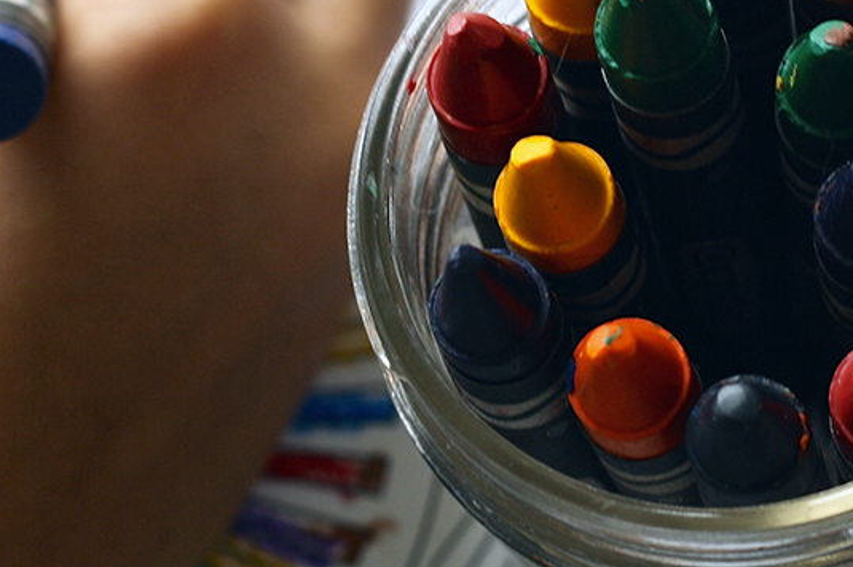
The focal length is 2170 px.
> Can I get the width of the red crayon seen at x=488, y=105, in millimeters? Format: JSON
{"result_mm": 8}
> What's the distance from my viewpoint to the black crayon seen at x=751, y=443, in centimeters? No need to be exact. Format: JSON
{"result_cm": 12}
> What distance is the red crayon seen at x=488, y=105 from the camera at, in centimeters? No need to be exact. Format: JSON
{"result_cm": 13}
